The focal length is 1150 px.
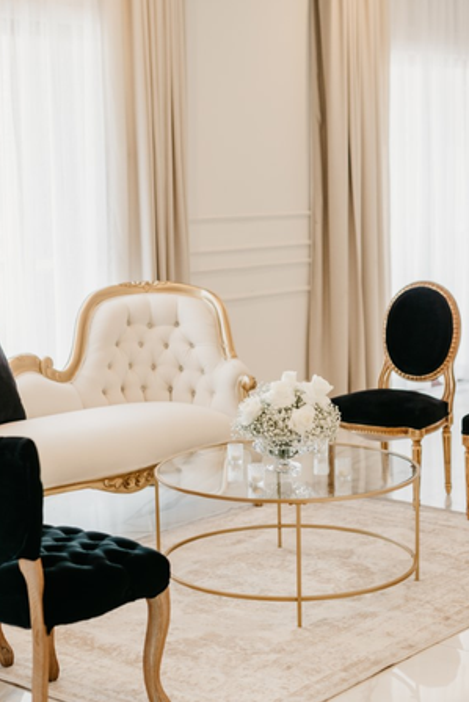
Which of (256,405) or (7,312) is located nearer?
(256,405)

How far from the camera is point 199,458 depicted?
451 cm

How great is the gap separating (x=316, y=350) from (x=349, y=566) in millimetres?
2968

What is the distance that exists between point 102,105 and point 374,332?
254cm

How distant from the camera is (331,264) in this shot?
738cm

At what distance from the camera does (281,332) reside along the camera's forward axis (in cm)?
723

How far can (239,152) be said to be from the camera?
22.6 ft

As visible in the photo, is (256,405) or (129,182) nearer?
(256,405)

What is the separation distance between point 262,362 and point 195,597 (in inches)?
119

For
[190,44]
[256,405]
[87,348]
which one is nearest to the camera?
[256,405]

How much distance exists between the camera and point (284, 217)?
722 cm

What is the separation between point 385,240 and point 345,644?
14.2 feet

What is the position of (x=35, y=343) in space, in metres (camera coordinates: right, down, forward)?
(-1.02, -0.04, 5.83)

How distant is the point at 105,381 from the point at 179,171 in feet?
4.75

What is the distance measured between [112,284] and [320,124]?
2.01 meters

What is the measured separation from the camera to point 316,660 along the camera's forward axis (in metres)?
3.64

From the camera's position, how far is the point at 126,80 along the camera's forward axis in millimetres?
6098

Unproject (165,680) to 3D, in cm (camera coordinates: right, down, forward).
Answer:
(-21, 100, 351)

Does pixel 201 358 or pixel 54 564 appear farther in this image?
pixel 201 358

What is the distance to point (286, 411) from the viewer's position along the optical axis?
412 centimetres

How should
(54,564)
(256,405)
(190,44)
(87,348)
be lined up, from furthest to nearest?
(190,44), (87,348), (256,405), (54,564)

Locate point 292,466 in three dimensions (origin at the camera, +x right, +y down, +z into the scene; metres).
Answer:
(0.22, 0.43, 4.31)

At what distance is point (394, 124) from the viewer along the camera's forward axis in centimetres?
800
